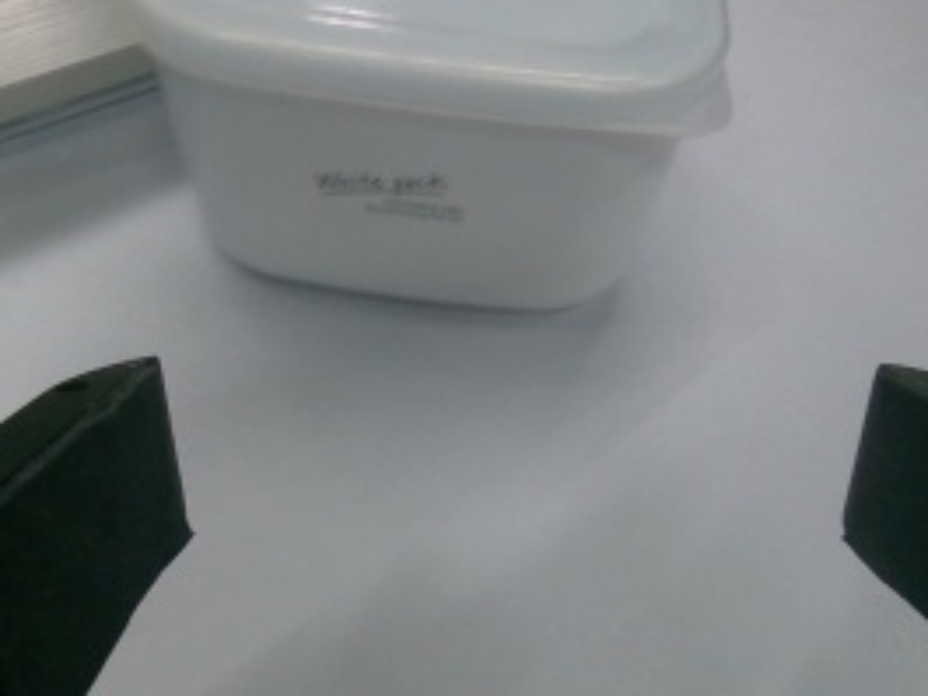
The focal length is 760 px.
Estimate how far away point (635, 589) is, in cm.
14.1
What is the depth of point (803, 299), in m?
0.191
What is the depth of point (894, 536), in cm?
8.6
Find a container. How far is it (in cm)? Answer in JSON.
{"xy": [428, 134], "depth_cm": 13.6}
